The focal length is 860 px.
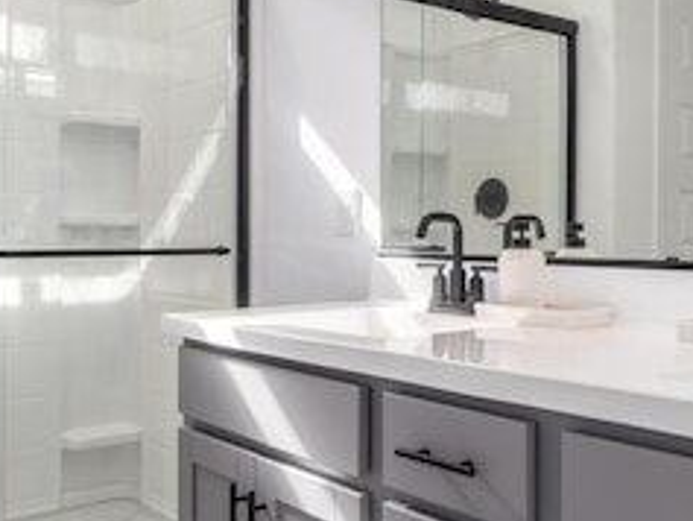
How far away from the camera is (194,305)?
8.69 feet

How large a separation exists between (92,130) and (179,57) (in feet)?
1.18

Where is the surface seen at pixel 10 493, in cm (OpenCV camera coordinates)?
(-97, 66, 250)

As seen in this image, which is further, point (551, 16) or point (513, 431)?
point (551, 16)

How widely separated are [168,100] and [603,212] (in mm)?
1498

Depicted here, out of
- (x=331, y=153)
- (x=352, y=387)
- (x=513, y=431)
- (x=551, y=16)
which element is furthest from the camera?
(x=331, y=153)

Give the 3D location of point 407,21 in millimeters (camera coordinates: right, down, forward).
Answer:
(151, -589, 2100)

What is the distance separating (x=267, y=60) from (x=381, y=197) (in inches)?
26.3

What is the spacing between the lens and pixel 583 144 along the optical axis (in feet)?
5.51

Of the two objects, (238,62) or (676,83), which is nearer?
(676,83)

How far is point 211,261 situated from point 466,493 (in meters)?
1.65

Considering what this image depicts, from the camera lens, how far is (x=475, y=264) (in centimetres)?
194

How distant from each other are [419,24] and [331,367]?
1.08 metres

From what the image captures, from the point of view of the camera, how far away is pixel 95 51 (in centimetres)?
250

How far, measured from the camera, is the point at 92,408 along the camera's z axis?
8.97ft

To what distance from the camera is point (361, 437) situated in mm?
1271

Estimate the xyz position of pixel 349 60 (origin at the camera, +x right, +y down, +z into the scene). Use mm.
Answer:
(8, -533, 2262)

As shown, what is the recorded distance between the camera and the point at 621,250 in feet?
5.33

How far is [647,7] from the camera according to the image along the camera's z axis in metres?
1.54

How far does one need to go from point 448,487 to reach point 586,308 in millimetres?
623

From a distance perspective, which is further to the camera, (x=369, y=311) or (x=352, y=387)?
(x=369, y=311)

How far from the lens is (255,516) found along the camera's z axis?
4.90 ft

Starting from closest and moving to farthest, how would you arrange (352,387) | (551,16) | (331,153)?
(352,387) → (551,16) → (331,153)
